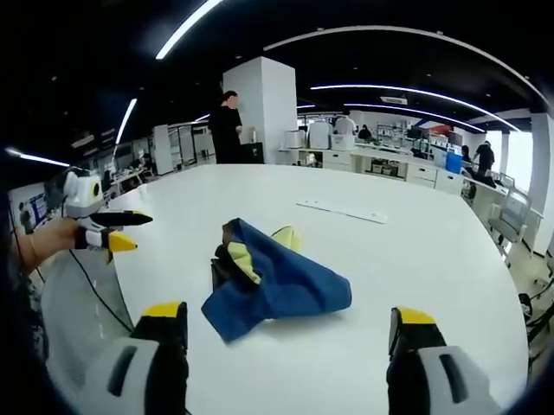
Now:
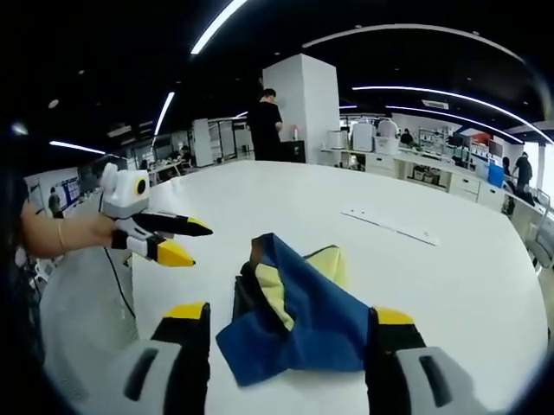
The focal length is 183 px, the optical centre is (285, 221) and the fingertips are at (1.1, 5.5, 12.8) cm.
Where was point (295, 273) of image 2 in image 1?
[259, 245]
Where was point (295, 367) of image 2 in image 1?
[269, 316]
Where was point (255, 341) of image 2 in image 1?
[234, 303]
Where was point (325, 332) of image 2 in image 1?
[288, 285]
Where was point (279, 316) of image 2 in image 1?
[249, 276]
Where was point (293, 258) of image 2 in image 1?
[258, 235]
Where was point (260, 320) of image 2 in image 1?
[236, 286]
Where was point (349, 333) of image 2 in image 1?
[307, 285]
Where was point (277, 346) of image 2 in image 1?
[252, 301]
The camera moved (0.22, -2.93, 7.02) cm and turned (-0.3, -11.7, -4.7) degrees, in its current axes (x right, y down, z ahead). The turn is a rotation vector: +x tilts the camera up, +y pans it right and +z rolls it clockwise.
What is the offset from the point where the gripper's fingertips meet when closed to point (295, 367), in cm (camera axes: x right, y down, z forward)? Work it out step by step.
Same point in image 1: (269, 316)
Lens distortion: too large to triangulate
Depth by eye ≈ 14.5 cm
Right of the camera ≈ 1.0 cm
Down from the camera ≈ 15.1 cm
Offset = (right, down, depth) - fingertips = (1.0, 15.1, 14.5) - (1.1, 5.5, 12.8) = (-0.1, 9.6, 1.7) cm
Between the fingers? no
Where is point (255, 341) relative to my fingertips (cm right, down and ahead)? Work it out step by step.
Same point in image 1: (234, 303)
Lens distortion: too large to triangulate
Depth by eye ≈ 18.7 cm
Right of the camera ≈ -3.7 cm
Down from the camera ≈ 14.8 cm
Offset = (right, down, depth) - fingertips = (-3.7, 14.8, 18.7) - (1.1, 5.5, 12.8) = (-4.8, 9.3, 5.9) cm
Between the fingers? no
